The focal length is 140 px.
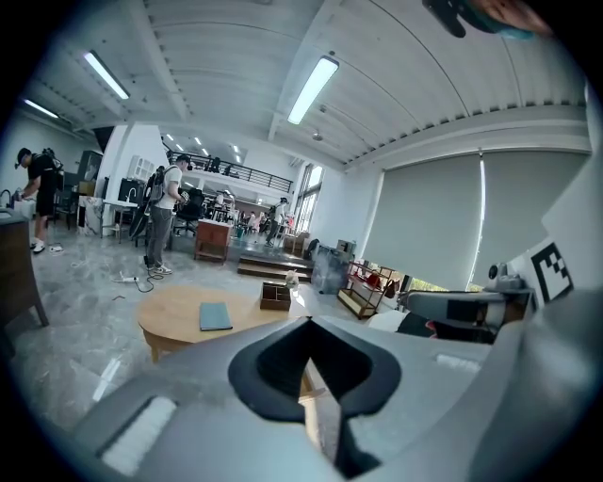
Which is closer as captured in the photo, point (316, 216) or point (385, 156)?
point (385, 156)

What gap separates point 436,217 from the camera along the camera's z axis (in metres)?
1.423

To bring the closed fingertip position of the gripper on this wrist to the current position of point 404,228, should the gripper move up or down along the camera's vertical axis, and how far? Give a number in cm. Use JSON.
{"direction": "up", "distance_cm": 28.9}

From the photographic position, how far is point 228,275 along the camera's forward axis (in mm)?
2065

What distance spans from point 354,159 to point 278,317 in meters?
3.235

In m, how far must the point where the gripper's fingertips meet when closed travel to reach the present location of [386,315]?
1.563

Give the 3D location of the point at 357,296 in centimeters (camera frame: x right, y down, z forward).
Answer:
(85.4, 85.0, 216.8)

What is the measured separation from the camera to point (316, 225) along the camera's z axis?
4.049 metres

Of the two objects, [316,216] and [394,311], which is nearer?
[394,311]

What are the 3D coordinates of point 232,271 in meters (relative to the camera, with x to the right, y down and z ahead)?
(-1.243, 0.468, 2.239)

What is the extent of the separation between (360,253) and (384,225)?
2.109 ft

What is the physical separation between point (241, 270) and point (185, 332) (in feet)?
6.327

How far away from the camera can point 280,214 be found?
393.3 centimetres

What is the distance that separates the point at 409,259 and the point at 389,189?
124.2cm

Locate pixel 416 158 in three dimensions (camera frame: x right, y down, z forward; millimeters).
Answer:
(1638, -1262, 1575)

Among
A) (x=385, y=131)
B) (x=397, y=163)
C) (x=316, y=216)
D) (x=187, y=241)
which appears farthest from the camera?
(x=316, y=216)

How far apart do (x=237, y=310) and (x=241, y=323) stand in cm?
11.7

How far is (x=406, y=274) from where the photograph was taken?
1702 mm

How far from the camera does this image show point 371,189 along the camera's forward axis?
91.91 inches

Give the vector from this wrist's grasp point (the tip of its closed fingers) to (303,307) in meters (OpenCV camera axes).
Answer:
(-0.018, 0.393, 0.842)

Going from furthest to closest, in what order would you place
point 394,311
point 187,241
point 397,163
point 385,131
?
point 187,241 > point 397,163 > point 385,131 > point 394,311

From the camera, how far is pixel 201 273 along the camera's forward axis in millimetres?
1821

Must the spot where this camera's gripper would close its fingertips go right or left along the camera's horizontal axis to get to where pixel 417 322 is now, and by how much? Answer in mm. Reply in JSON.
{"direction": "right", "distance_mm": 1093}

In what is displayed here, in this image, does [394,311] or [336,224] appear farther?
[336,224]

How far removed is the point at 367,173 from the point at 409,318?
98.85 inches

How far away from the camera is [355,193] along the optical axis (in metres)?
2.723

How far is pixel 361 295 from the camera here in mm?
2147
